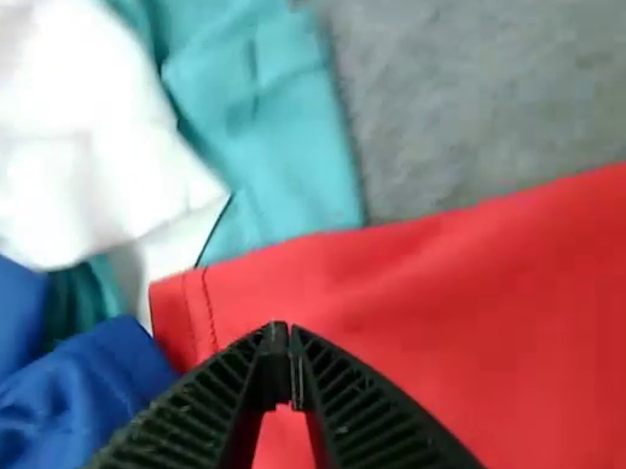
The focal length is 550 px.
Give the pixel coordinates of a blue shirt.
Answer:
(10, 424)

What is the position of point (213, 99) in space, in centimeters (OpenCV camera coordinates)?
(-3.1, -4.1, 17.0)

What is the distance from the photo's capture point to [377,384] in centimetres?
10.0

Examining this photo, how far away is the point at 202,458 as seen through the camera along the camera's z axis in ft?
0.277

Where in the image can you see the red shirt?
(517, 305)

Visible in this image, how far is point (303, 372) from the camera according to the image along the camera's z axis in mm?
110

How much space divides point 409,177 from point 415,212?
1.1cm

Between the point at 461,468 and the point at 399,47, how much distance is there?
0.449 feet

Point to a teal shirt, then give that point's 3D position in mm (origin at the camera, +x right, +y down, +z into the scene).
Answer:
(265, 99), at (-15, -42, 173)

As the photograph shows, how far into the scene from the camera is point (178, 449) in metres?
0.085

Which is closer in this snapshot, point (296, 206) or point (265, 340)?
point (265, 340)

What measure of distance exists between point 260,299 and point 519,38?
11.6 cm

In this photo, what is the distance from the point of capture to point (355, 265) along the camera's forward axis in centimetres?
15.5

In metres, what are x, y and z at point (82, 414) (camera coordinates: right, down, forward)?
(-0.054, 0.042, 0.127)

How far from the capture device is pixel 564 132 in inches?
6.81

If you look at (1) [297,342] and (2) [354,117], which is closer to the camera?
(1) [297,342]

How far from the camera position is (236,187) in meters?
0.174

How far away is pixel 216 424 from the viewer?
9.3 centimetres

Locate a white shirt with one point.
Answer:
(47, 123)
